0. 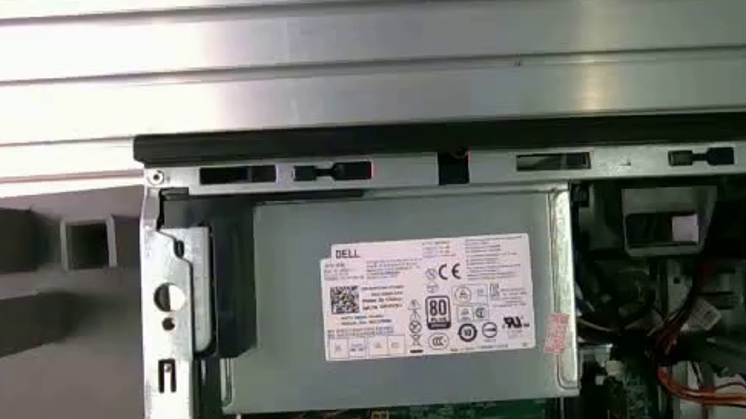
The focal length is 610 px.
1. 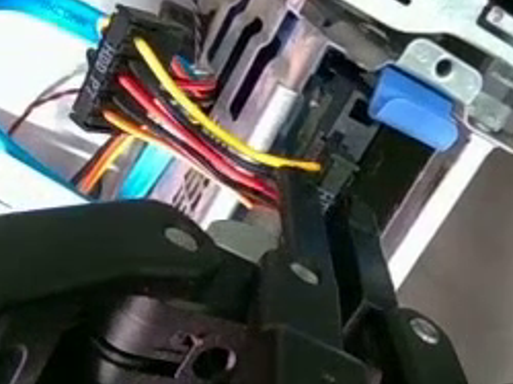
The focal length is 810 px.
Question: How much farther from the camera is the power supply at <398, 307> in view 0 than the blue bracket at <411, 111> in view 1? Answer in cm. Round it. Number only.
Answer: 7

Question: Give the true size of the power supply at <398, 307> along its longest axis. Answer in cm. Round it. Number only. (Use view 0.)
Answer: 12

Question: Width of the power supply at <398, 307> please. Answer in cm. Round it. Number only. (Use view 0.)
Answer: 8

